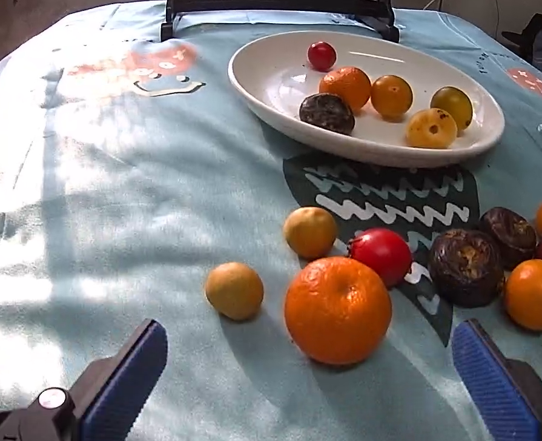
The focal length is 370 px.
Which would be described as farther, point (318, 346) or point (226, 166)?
point (226, 166)

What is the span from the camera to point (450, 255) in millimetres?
179

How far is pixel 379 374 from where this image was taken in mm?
152

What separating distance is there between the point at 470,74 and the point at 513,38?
3.386ft

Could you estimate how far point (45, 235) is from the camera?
0.656 ft

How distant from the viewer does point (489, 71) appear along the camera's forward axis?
1.464ft

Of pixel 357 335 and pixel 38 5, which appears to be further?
pixel 38 5

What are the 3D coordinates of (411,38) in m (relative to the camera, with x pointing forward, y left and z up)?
(0.535, -0.227, 0.304)

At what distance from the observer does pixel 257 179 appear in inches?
9.64

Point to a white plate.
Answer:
[260,88]

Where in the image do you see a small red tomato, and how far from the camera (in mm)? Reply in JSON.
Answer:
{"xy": [321, 54], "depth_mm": 358}

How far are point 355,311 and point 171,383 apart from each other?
84 millimetres

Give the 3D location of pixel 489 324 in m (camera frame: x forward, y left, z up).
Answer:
(0.169, -0.115, -0.056)

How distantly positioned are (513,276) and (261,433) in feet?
0.48

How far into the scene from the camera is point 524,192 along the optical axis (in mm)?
251

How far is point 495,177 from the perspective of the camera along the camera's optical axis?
0.856ft

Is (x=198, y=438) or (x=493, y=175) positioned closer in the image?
(x=198, y=438)

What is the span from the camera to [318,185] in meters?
0.23

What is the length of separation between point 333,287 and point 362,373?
1.81 inches

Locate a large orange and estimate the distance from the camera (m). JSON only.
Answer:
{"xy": [337, 309], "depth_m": 0.138}
